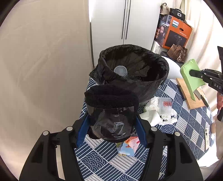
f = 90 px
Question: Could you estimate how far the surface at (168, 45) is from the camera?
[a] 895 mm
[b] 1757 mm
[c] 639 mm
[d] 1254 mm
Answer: [a] 895 mm

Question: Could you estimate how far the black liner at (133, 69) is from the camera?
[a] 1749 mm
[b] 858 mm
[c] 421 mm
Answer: [c] 421 mm

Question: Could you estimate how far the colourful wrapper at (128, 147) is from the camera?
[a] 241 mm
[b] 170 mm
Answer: [a] 241 mm

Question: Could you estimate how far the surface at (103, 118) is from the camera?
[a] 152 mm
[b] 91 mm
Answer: [b] 91 mm

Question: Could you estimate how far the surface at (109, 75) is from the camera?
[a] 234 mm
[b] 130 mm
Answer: [a] 234 mm

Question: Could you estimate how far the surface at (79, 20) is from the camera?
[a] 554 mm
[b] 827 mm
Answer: [a] 554 mm

